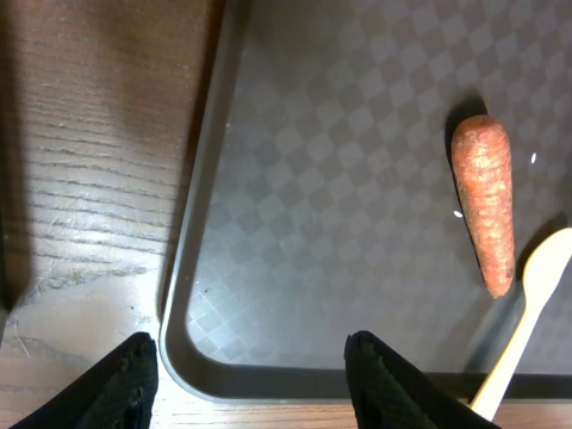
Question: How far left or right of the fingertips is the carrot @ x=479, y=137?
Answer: right: 4.5 inches

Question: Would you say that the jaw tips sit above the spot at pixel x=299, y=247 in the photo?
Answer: no

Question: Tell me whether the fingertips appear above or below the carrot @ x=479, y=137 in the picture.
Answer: below

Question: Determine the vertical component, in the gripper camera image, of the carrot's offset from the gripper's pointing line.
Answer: up: 0.9 inches

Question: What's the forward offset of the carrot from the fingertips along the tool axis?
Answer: 4.5 inches

